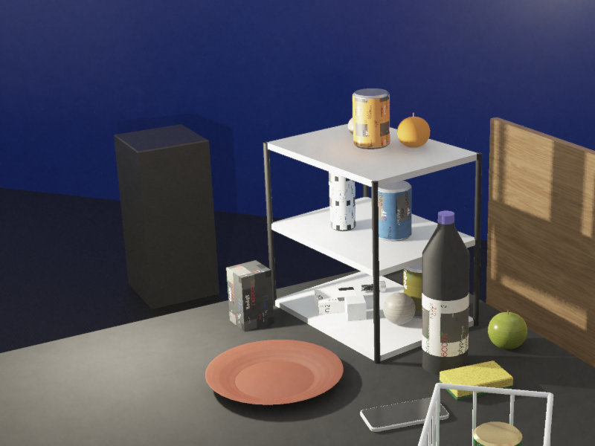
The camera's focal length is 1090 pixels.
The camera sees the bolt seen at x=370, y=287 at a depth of two hundred forty-one centimetres.
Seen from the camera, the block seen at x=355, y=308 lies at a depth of two hundred twenty-seven centimetres.
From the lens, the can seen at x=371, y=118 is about two hundred seventeen centimetres away.
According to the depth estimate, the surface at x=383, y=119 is two hundred eighteen centimetres from the camera.
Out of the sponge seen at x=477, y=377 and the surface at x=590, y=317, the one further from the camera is the surface at x=590, y=317.
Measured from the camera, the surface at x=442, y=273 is two hundred centimetres away.
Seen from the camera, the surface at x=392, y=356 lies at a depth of two hundred fifteen centimetres.
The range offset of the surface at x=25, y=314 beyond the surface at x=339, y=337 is one hundred eighty-six centimetres.
